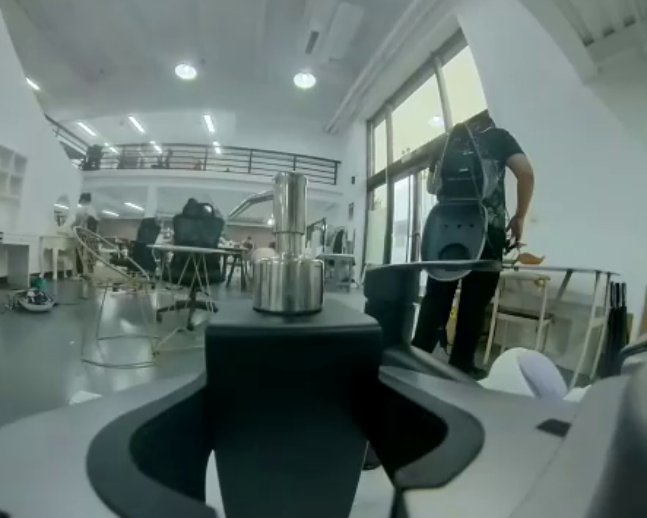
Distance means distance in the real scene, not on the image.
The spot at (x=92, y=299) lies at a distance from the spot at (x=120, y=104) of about 6.4 m.
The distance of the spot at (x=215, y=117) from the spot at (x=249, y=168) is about 2.0 m.
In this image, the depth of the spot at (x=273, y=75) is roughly 4.5 m.
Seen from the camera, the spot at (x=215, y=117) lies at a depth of 5.3 m.
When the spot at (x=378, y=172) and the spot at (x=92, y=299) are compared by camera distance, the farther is the spot at (x=378, y=172).
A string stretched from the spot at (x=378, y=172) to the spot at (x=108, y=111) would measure 8.0 m.
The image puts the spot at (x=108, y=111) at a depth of 4.0 m.
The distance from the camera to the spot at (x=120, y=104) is 4.0 m.
